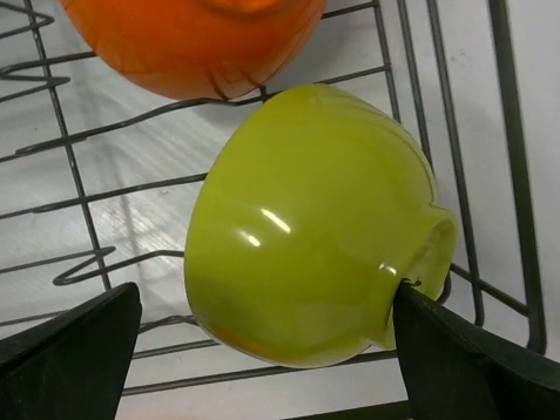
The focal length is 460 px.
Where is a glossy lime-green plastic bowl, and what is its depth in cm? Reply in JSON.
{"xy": [316, 214], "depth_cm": 13.2}
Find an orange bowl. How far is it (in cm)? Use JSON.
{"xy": [191, 28], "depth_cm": 15.3}
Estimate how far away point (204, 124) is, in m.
0.257
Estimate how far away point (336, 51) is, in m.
0.242
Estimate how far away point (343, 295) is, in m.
0.135
